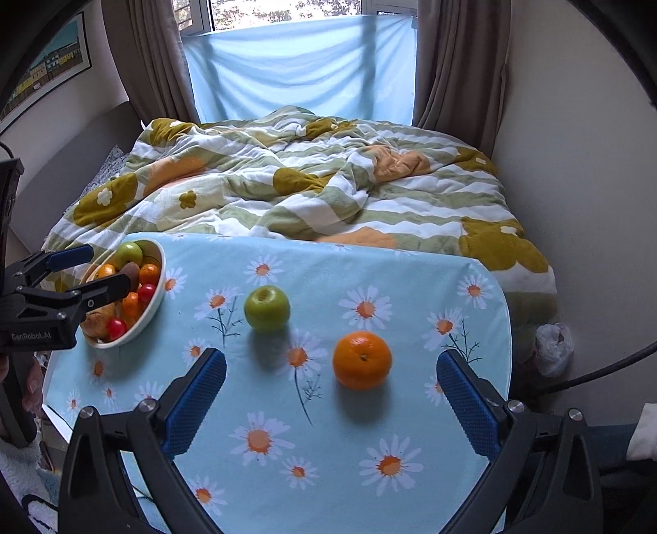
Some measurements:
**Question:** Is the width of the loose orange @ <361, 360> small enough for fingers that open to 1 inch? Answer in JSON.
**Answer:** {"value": false}

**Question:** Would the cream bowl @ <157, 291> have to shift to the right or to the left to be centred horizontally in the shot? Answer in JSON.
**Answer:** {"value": "right"}

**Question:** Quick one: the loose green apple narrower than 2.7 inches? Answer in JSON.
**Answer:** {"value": true}

